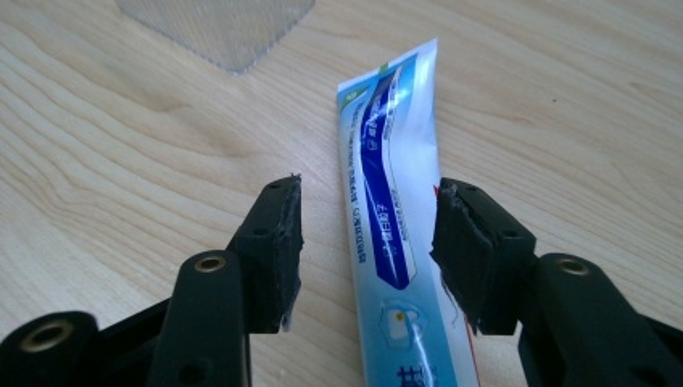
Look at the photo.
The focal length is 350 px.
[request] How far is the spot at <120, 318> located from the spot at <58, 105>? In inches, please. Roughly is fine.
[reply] 5 in.
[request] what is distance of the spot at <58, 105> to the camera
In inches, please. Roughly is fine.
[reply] 7 in.
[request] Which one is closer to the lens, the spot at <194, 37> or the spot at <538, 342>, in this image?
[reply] The spot at <538, 342>.
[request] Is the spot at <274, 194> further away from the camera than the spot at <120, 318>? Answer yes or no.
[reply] No.
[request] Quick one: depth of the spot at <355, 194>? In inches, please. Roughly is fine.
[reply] 6 in.
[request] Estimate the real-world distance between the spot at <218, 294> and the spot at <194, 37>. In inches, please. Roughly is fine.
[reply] 7 in.
